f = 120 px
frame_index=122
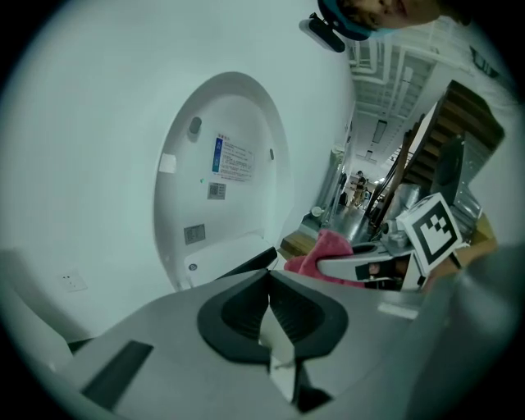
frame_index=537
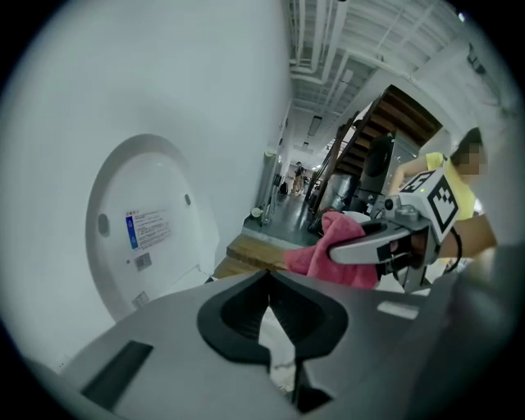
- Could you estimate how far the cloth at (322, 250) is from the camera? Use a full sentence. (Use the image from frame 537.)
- Measured from the camera, the cloth at (322, 250) is 0.149 m away.
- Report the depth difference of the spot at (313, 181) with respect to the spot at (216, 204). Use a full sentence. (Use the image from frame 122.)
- From the viewpoint, the spot at (313, 181) is farther than the spot at (216, 204) by approximately 0.879 m.
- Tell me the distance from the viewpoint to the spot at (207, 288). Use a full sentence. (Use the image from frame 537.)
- Along the camera's viewing axis, the spot at (207, 288) is 0.070 m out.
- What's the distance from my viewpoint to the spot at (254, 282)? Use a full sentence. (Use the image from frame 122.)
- The camera is separated from the spot at (254, 282) by 0.084 m.
